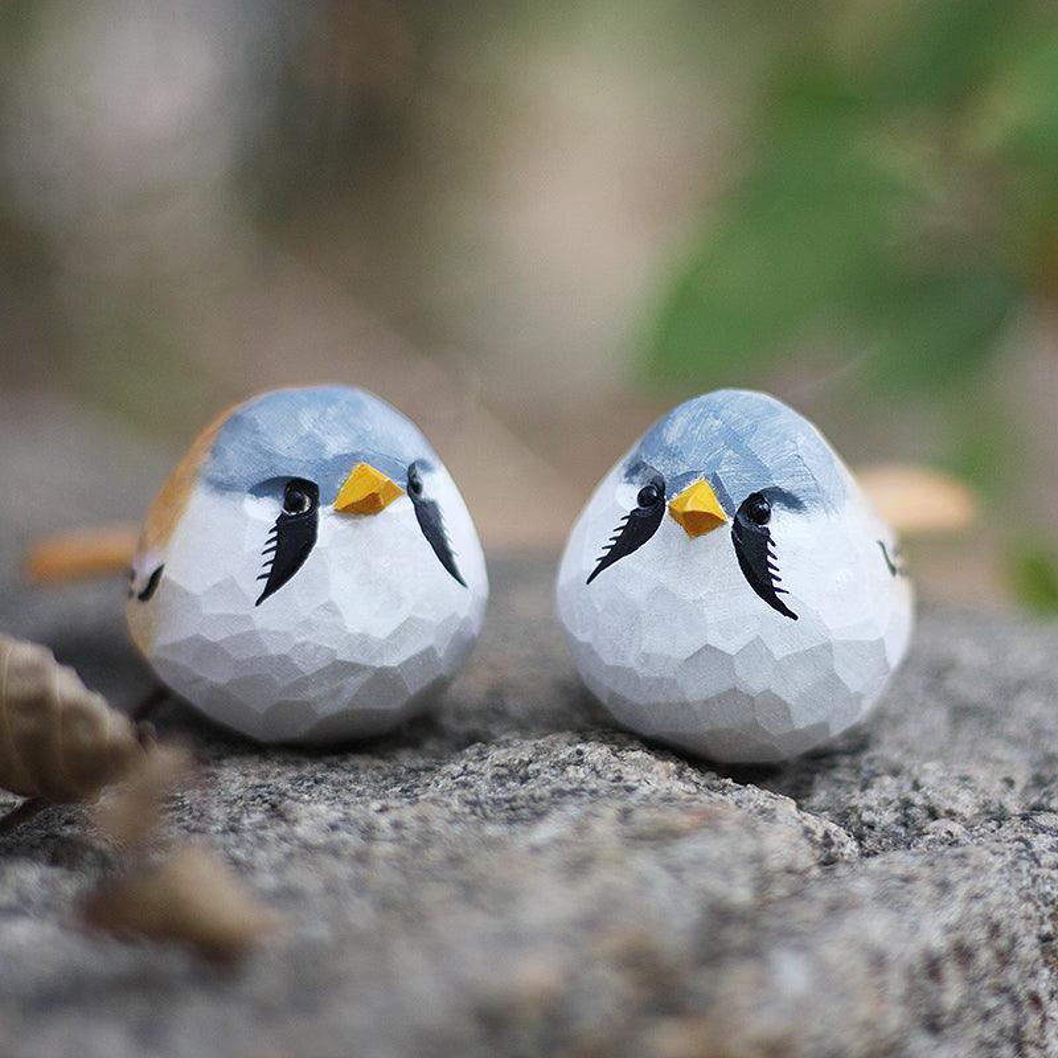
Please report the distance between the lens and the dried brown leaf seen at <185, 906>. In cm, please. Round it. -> Maybe 19 cm.
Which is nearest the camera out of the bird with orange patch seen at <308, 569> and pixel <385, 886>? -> Pixel <385, 886> is closest.
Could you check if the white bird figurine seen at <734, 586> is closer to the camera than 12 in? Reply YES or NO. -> YES.
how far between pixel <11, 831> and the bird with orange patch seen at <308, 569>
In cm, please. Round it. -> About 4 cm apart.
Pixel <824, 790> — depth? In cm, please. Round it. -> That's 25 cm.
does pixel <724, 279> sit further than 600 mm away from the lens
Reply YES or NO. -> NO.
